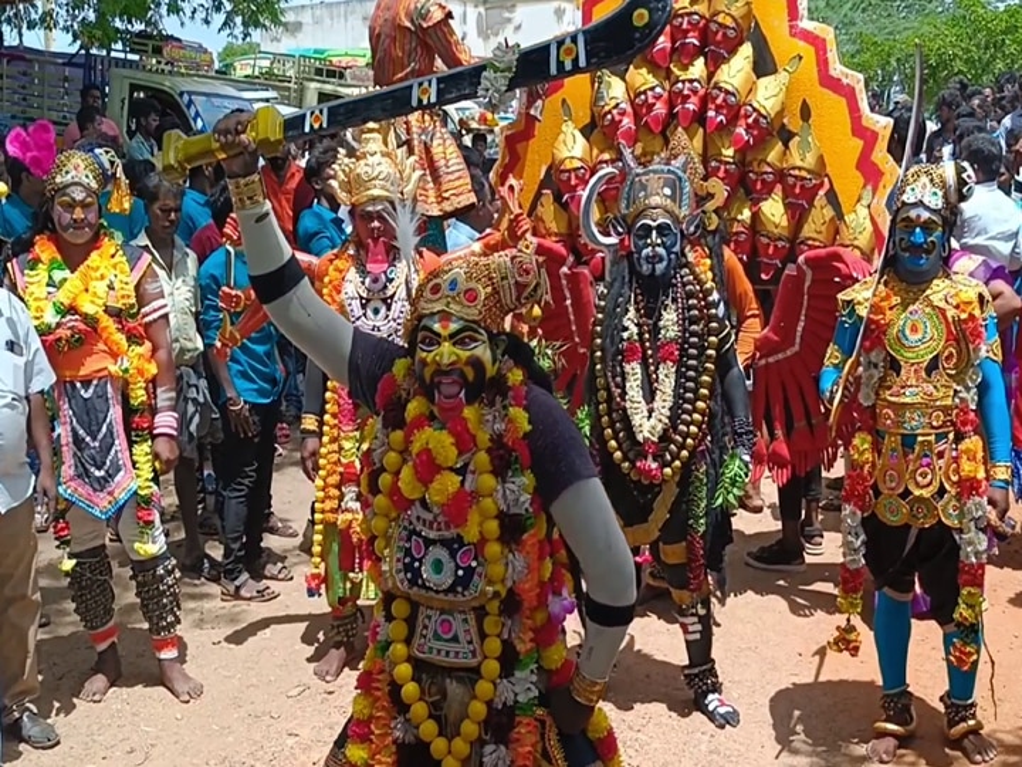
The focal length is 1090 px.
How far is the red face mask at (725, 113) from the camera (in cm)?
573.8
